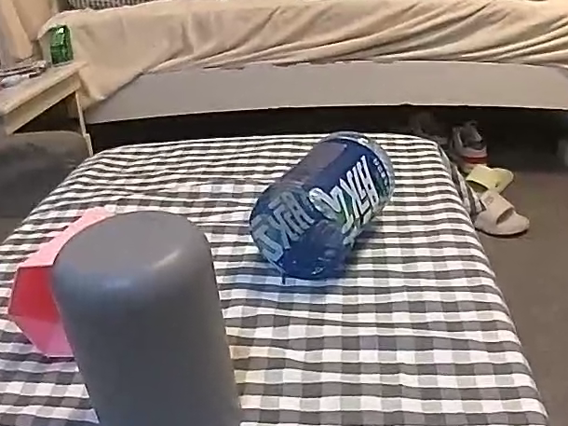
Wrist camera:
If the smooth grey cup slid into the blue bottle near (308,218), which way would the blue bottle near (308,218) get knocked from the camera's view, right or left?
Right.

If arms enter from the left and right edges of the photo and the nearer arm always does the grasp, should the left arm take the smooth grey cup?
Yes.

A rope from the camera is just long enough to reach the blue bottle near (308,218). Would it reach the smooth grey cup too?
Yes.

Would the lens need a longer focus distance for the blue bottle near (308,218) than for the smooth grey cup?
Yes.

